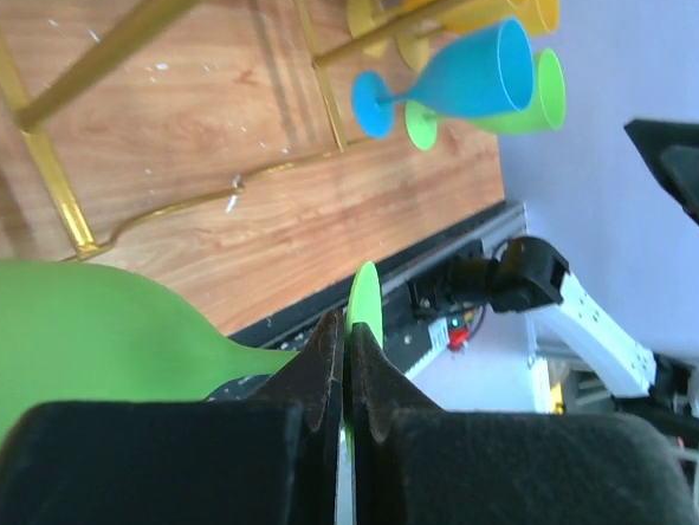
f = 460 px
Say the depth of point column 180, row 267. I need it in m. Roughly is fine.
about 0.35 m
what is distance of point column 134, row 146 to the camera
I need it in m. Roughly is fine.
about 0.32 m
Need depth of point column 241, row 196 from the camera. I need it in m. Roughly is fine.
about 0.39 m
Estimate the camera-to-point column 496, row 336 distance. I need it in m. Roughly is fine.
about 0.77 m
